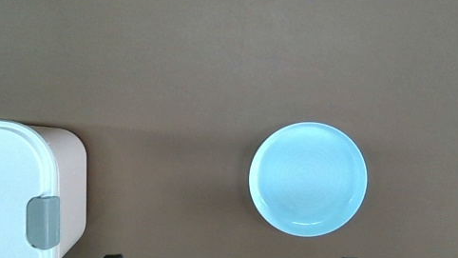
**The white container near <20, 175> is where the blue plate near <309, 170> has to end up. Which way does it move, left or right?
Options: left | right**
left

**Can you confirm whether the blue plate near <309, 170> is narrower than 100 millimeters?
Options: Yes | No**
No

